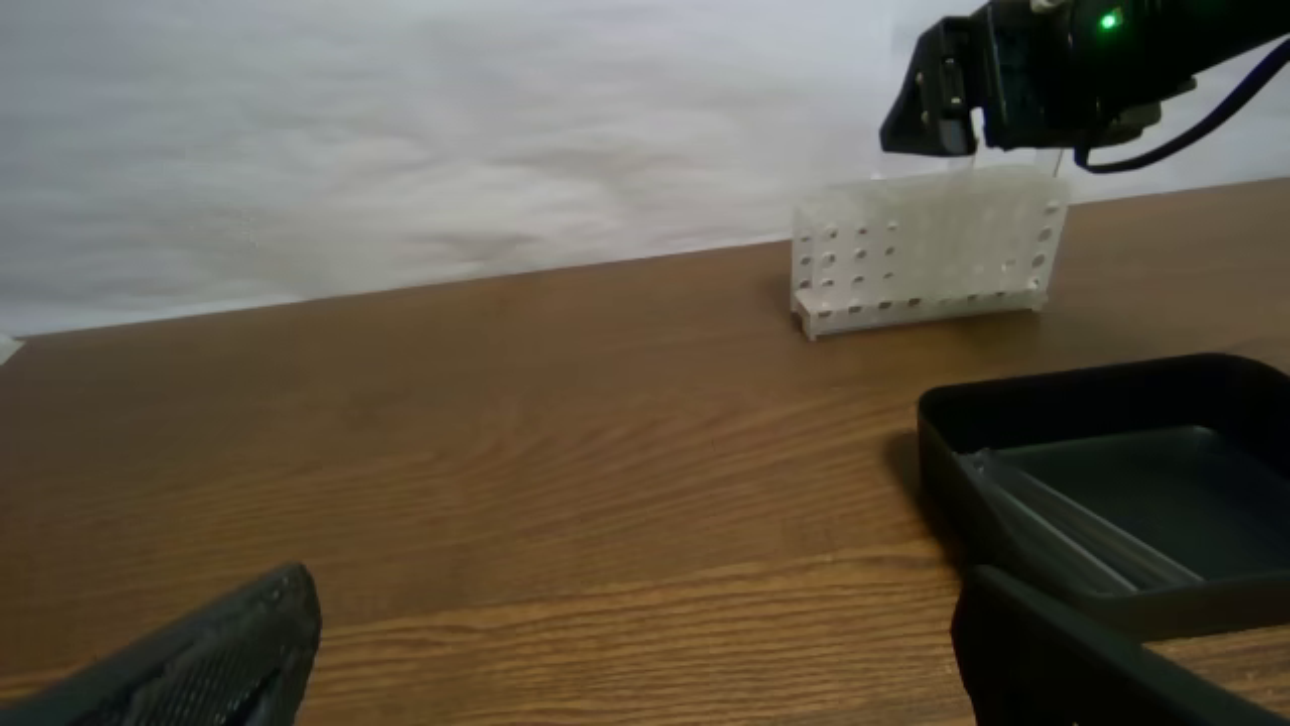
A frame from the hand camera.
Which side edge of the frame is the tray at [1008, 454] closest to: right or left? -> right
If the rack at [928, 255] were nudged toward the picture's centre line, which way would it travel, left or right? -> left
